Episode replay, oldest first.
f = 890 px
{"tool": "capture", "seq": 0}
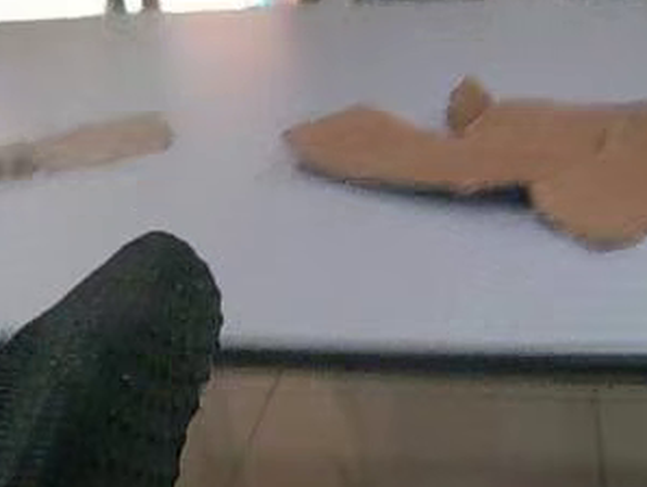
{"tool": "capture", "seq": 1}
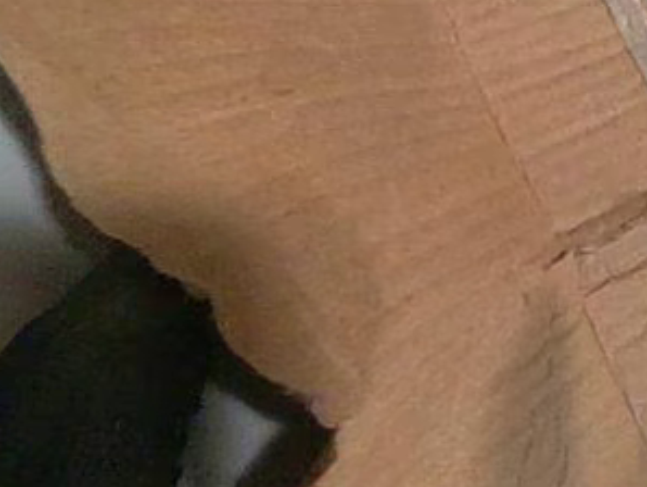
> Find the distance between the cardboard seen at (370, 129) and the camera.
11.7cm
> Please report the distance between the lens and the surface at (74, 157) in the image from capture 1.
8.3cm
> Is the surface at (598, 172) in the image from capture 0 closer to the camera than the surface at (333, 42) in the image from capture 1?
no
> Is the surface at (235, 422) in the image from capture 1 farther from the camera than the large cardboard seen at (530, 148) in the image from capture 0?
no
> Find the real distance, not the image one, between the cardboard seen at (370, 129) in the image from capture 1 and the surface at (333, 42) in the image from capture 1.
1.3cm
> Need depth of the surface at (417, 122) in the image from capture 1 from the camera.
12.9cm
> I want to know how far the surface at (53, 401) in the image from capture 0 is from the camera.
7.0cm
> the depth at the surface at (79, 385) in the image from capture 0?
7.2cm
